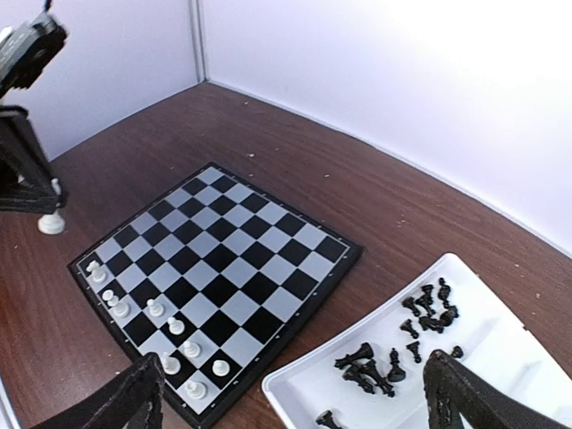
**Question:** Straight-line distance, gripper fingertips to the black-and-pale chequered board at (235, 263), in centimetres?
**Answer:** Estimated at 26.6 cm.

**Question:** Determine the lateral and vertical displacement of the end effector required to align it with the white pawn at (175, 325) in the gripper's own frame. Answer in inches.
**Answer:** Move the gripper 4.7 in left and 5.1 in down.

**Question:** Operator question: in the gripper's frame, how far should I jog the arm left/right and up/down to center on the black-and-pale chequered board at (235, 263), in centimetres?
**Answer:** It's 6.7 cm left and 10.8 cm down.

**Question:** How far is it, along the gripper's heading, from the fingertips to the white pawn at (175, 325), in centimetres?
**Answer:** Roughly 14.6 cm ahead of the tips.

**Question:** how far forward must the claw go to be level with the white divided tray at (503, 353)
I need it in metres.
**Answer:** Approx. 0.122 m.

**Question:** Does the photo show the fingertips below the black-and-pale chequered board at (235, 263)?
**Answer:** Yes.

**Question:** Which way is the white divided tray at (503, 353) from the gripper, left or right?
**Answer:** My answer: right.

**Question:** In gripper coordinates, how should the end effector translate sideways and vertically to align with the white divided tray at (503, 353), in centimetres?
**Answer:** You'd move 25.4 cm right and 17.8 cm down.

